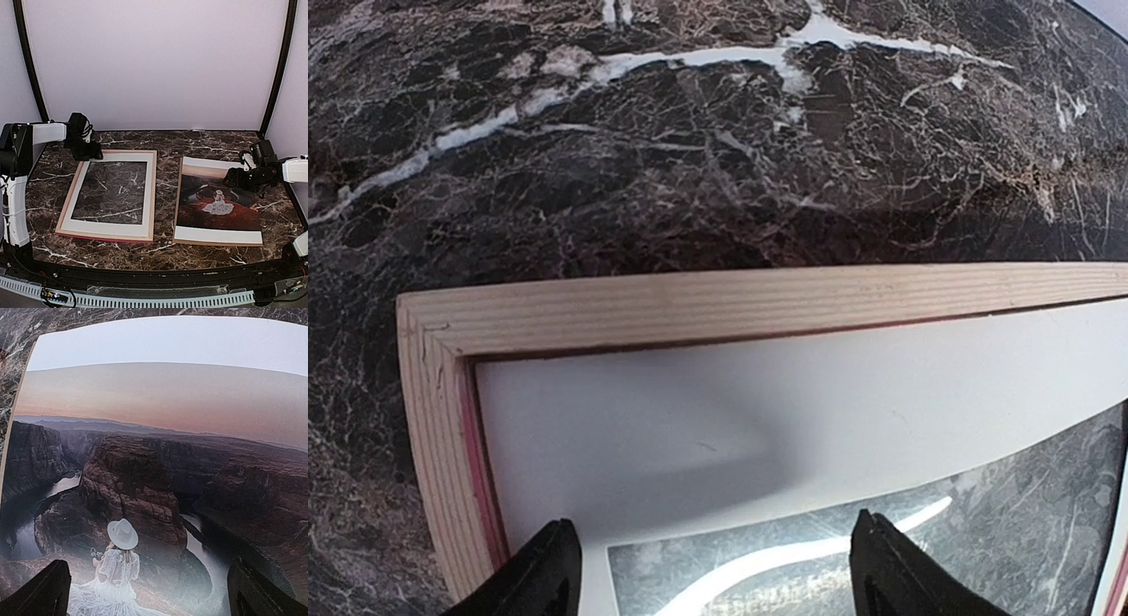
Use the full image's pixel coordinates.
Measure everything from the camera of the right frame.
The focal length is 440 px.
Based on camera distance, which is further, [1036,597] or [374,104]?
[1036,597]

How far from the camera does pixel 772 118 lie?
11.7 cm

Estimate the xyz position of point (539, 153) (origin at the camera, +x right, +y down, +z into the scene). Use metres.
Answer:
(-0.043, -0.040, 0.104)

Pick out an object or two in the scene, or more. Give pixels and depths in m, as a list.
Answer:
- mat (757,424): 0.108 m

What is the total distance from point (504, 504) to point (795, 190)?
0.375 ft

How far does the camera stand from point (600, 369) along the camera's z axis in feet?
0.332

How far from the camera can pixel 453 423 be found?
0.080 metres

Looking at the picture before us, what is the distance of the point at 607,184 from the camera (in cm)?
10.7

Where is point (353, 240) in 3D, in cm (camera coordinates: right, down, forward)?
(-9.6, -1.9, 9.2)

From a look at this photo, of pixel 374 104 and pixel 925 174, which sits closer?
pixel 374 104

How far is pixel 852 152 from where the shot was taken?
0.123m

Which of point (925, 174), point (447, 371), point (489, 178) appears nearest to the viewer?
point (447, 371)

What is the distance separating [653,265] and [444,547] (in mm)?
86

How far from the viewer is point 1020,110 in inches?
5.65

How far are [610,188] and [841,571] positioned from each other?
0.134 meters

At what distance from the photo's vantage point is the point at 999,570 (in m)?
0.137

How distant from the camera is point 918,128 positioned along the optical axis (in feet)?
0.422

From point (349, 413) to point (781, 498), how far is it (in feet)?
0.400
